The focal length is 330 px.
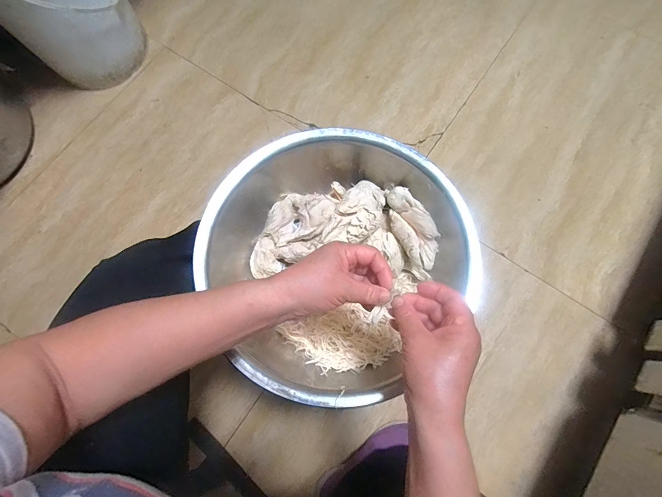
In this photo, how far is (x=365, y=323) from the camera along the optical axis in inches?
19.56

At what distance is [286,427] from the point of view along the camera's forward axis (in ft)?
2.326

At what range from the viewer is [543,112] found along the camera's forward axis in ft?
2.915

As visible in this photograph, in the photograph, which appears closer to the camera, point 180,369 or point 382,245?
point 180,369

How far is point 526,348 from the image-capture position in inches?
28.95

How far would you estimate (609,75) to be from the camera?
91.8 centimetres

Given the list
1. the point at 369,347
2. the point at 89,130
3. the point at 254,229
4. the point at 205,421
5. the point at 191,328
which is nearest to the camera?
the point at 191,328

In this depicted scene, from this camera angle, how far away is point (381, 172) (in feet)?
1.857

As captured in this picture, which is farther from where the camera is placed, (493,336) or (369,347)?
(493,336)

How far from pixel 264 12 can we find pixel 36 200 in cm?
83.2

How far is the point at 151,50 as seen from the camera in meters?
0.961

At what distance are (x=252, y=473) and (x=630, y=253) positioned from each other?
3.311 ft

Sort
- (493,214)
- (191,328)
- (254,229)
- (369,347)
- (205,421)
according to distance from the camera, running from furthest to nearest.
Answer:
(493,214) → (205,421) → (254,229) → (369,347) → (191,328)

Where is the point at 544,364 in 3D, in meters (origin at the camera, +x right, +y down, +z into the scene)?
(0.473, 0.257, 0.726)

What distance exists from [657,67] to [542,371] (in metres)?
0.929

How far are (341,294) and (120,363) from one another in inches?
7.68

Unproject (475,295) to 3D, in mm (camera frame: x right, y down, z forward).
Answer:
(197, 64, 445)

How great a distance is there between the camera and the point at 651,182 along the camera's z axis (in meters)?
0.836

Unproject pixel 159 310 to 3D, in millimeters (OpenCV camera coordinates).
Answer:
(-155, 56, 296)

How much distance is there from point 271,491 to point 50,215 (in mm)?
855

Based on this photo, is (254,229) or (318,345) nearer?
(318,345)

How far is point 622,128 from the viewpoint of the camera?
877mm

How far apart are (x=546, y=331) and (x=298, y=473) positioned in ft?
2.054
